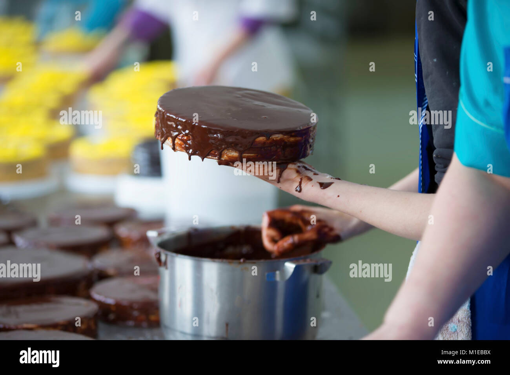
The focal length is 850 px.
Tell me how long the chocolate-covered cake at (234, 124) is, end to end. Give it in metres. Best guess, 0.221 metres.
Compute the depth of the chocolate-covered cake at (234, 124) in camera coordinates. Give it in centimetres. 115.6 centimetres, roughly.
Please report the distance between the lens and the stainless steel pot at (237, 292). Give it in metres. The camera is 1.220 metres from the stainless steel pot at (237, 292).
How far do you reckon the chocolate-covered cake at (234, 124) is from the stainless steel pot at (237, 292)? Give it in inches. About 9.7 inches apart.
